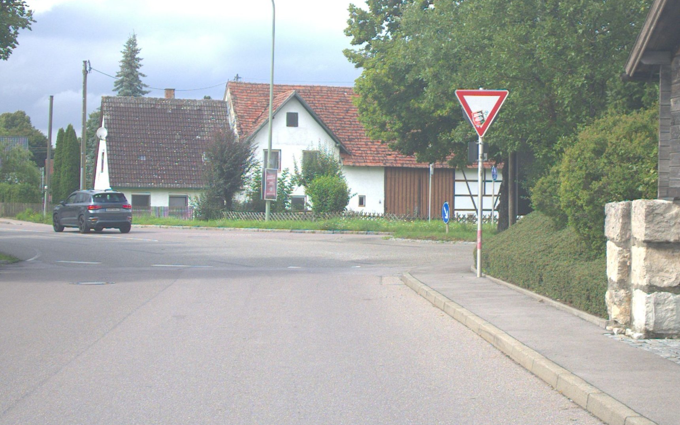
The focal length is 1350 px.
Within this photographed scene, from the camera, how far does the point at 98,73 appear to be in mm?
69376

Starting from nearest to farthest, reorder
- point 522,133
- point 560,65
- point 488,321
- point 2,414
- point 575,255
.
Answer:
point 2,414
point 488,321
point 575,255
point 560,65
point 522,133

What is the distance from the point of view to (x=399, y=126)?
39.2m

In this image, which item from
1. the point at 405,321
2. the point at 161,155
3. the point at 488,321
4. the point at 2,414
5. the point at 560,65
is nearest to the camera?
the point at 2,414

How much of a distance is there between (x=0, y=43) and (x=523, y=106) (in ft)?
32.6

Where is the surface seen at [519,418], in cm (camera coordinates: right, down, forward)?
(123, 140, 928)

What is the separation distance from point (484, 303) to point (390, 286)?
485 centimetres

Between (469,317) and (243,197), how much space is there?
152ft

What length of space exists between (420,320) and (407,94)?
24.3m

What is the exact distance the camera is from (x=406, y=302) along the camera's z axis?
1886 centimetres

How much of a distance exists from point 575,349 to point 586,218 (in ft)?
14.1

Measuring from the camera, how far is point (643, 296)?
521 inches

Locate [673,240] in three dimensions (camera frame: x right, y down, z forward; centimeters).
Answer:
(312, 26, 1274)

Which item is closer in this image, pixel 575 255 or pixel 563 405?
pixel 563 405

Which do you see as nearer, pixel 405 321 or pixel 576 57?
pixel 405 321

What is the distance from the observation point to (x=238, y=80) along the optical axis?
7982 centimetres

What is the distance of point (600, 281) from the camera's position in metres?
14.4

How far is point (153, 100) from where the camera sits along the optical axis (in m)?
78.3

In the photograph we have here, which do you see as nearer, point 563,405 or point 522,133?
point 563,405

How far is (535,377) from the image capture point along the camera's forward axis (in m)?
11.3

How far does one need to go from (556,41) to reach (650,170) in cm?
755

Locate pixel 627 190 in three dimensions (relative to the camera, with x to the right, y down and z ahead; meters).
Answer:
(3.17, -0.23, 14.94)

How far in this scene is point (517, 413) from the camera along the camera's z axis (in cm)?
946
